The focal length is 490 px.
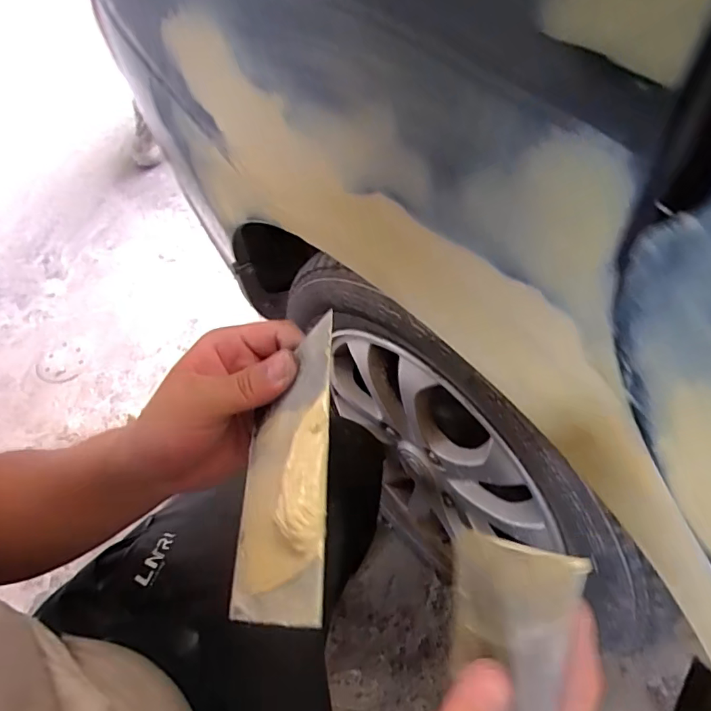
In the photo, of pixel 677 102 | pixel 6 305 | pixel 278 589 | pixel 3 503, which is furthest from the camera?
pixel 6 305

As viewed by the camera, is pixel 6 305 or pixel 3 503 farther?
pixel 6 305

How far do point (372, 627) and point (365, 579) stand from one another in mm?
74

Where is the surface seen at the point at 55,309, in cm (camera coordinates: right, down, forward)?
(-77.9, -12.0, 127.5)

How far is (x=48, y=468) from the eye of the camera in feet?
1.248

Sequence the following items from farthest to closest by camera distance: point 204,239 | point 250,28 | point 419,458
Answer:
point 204,239
point 419,458
point 250,28

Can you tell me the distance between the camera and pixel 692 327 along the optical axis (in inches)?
7.15

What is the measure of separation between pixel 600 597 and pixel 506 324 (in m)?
0.345

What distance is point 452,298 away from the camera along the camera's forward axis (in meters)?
0.293

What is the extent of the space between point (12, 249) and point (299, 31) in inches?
57.19

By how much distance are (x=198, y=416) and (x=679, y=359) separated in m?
0.230

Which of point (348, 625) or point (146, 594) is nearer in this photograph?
point (146, 594)

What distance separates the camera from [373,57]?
0.844ft

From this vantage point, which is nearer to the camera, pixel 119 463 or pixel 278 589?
pixel 278 589

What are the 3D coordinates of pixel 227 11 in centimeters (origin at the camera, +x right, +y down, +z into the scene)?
(-9.3, -24.9, 35.5)

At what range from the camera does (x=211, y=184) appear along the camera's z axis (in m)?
0.523

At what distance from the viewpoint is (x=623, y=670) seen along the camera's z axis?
0.758 meters

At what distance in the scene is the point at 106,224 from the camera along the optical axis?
4.703ft

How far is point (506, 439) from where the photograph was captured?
17.14 inches

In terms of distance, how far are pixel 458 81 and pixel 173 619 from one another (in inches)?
20.50

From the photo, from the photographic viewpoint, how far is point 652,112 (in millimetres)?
167

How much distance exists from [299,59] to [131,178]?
60.36 inches

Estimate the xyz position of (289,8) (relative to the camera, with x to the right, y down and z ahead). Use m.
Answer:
(-0.040, -0.211, 0.298)
